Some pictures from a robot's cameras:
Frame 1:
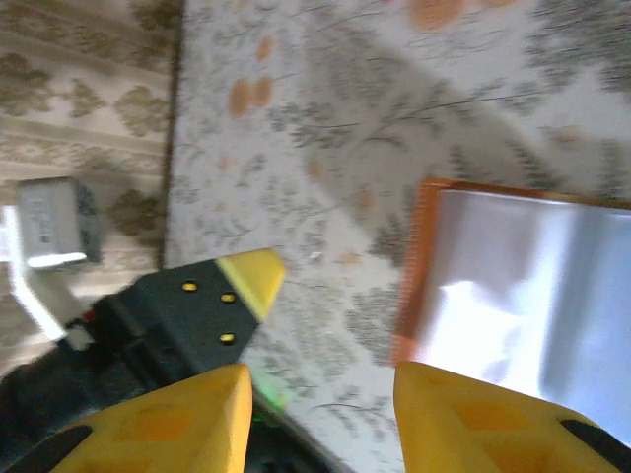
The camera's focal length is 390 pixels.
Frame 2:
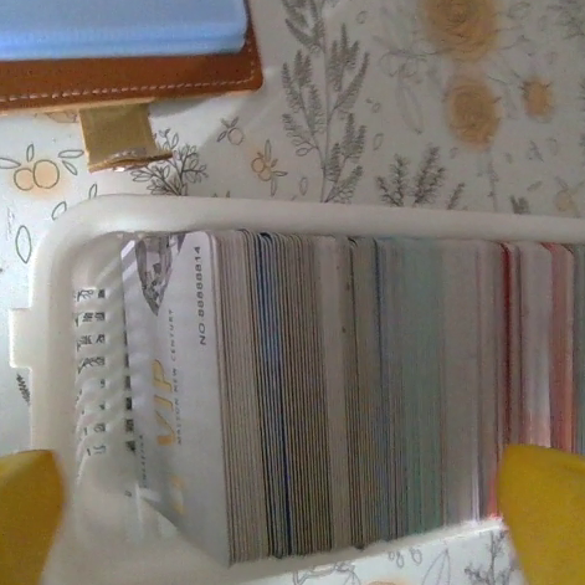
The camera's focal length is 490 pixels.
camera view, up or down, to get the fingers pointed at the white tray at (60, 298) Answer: Up
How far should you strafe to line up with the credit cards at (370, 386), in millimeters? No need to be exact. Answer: 25mm to the right
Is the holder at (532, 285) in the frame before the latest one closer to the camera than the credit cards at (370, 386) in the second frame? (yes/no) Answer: No
